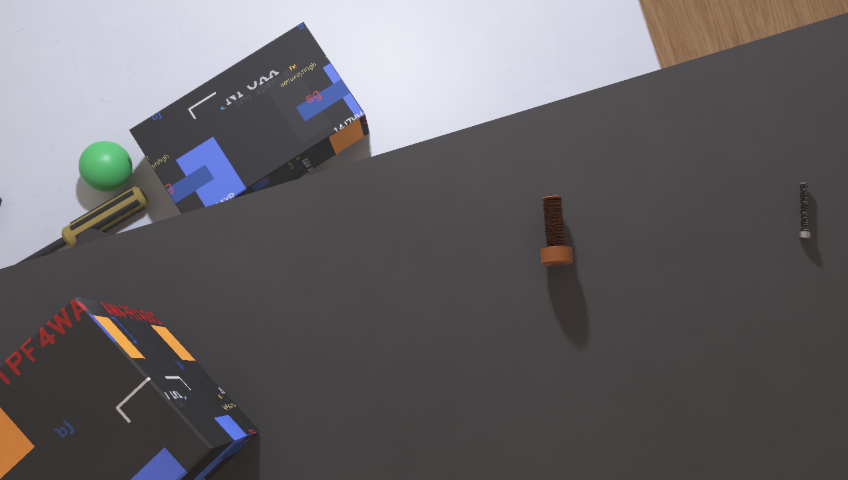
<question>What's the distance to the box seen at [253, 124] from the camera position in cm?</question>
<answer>71.8</answer>
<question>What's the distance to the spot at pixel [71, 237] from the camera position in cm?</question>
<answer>74.6</answer>
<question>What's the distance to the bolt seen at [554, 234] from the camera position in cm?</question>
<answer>35.4</answer>
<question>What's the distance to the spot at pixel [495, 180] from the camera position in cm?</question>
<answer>36.7</answer>
